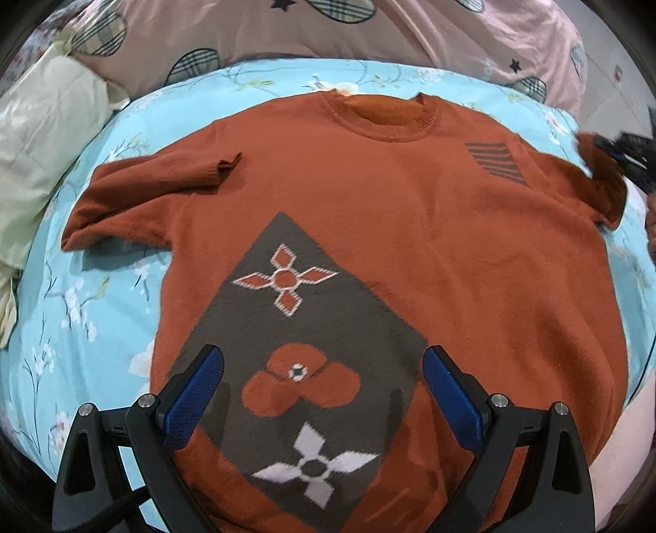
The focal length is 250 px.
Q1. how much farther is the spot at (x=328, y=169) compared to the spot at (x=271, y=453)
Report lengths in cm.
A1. My estimate is 12cm.

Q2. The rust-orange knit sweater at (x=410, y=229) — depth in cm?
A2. 20cm, roughly.

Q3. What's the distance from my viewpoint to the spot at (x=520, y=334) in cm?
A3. About 15cm from the camera.

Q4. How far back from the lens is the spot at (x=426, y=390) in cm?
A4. Estimated at 14cm.

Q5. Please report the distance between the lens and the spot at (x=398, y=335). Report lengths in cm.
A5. It's about 16cm away.

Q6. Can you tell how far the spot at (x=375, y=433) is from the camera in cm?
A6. That's 13cm.

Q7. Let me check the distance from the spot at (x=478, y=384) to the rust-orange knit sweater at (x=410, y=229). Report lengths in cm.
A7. The distance is about 15cm.

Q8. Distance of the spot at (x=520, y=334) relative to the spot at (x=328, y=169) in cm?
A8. Roughly 23cm in a straight line.

